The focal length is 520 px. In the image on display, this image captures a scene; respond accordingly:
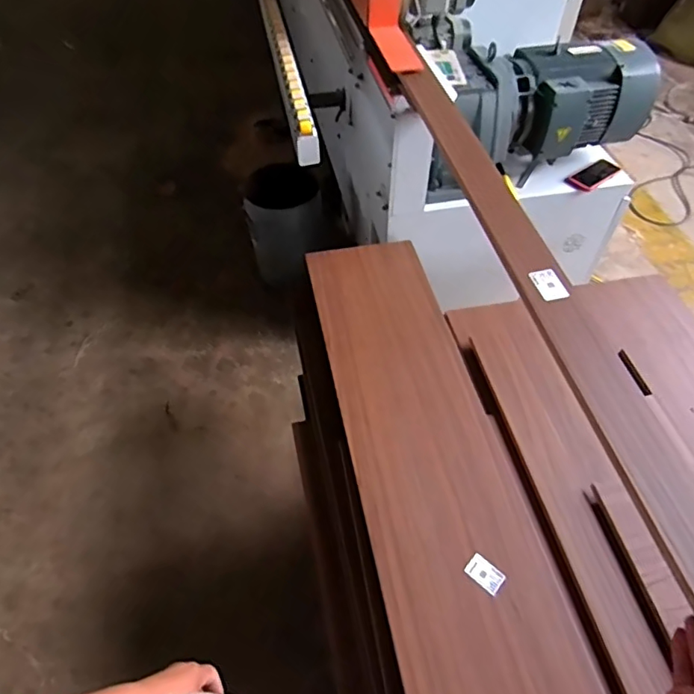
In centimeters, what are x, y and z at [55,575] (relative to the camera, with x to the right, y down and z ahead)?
(-79.6, 62.5, 140.9)

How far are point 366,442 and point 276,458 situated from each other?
24.03 inches

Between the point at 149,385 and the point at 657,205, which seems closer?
the point at 149,385

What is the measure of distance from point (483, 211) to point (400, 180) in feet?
1.62

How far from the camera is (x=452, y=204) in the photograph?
1443 millimetres

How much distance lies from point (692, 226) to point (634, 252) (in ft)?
1.14

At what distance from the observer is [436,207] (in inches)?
57.39

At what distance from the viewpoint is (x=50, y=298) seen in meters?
2.04

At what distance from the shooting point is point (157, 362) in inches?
73.81

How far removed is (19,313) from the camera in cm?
199.9

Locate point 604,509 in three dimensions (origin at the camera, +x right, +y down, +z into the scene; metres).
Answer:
(0.495, 0.311, 0.995)

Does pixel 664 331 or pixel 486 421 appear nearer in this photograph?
pixel 486 421

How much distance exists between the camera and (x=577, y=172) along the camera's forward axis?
154.1cm

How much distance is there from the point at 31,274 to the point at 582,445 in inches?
82.12

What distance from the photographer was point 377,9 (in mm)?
1336

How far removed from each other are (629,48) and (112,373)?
1.90 meters

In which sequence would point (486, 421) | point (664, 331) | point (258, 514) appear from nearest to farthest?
point (486, 421), point (664, 331), point (258, 514)

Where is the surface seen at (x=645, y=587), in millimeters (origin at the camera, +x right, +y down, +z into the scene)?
(518, 418, 901)

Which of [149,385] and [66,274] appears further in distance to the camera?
[66,274]

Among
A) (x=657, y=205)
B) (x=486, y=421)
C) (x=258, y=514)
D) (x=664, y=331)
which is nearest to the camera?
(x=486, y=421)

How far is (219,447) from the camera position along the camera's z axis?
5.394 feet

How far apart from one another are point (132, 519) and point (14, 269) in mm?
1238

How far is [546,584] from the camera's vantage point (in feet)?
2.99
